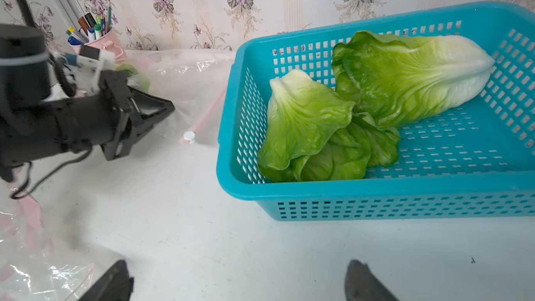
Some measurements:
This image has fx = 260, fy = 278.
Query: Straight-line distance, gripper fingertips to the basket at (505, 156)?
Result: 0.363 m.
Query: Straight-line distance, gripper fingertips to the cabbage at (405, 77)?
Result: 0.311 m.
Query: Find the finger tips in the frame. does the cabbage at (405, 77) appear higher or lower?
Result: Higher.
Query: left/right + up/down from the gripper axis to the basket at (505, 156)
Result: 0.303 m to the right, then 0.070 m down.
